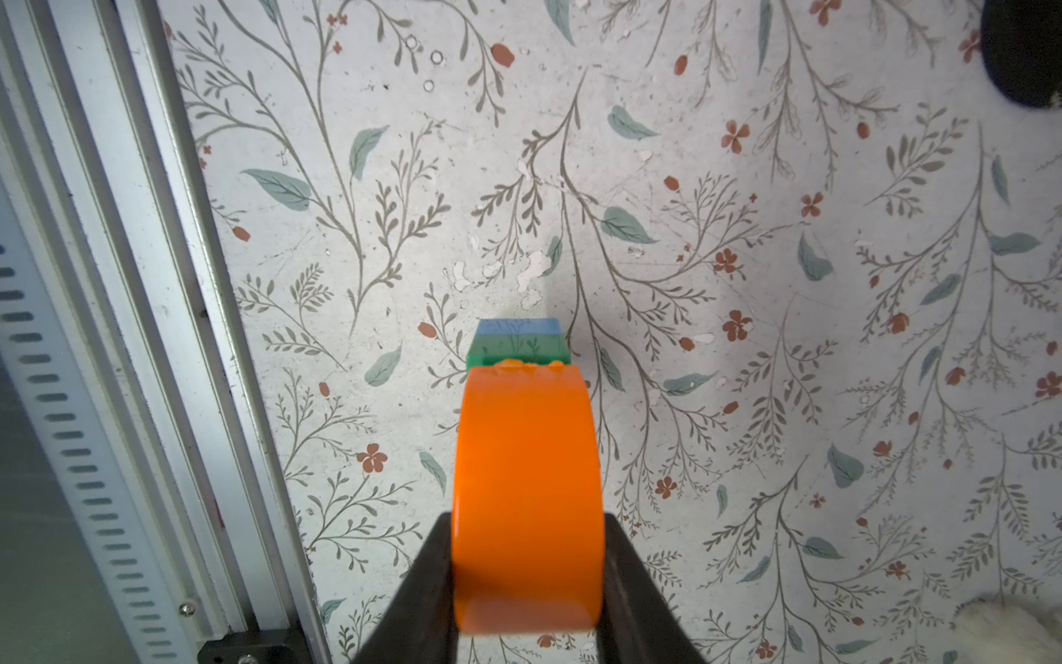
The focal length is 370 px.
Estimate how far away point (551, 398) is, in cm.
9.0
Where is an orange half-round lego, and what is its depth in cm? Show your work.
Pixel: (529, 510)
Edge pixels: (454, 498), (601, 494)
Apparent size = sqrt((601 - 454)^2 + (498 - 494)^2) = 147 px
Real size ≈ 3.1 cm
Distance = focal length * real size / apparent size = 370 * 3.1 / 147 = 7.8 cm
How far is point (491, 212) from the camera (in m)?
0.194
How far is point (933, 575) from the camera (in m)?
0.265
